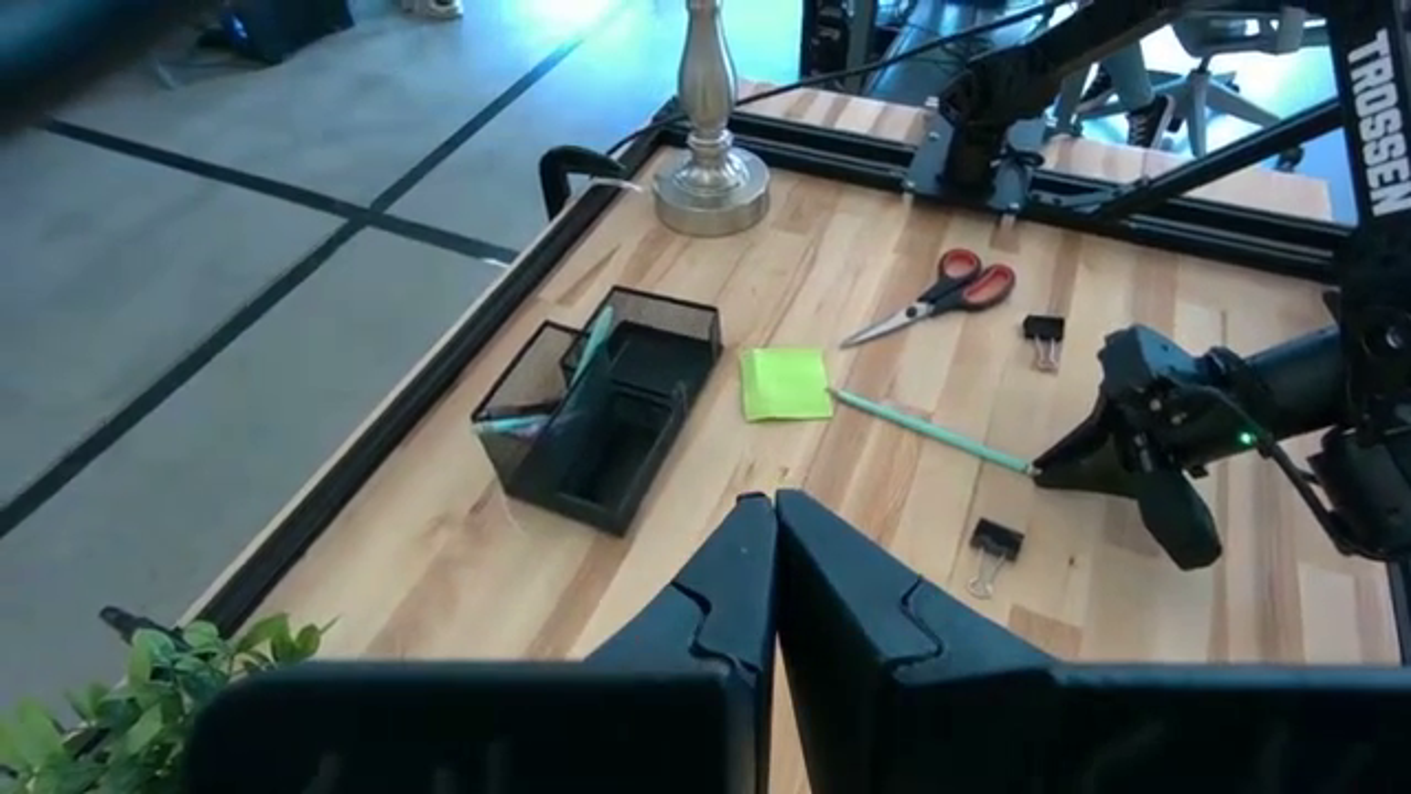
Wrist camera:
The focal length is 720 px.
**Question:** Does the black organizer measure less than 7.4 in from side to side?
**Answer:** Yes

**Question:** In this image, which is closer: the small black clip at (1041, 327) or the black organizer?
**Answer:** The closer one is the black organizer.

